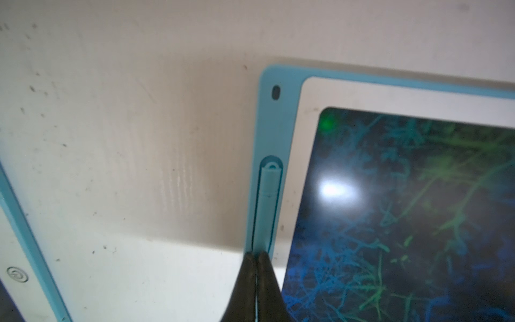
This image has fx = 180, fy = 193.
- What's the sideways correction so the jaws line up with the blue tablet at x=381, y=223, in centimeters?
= 5.8 to the right
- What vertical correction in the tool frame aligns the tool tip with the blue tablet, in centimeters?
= 2.6 up
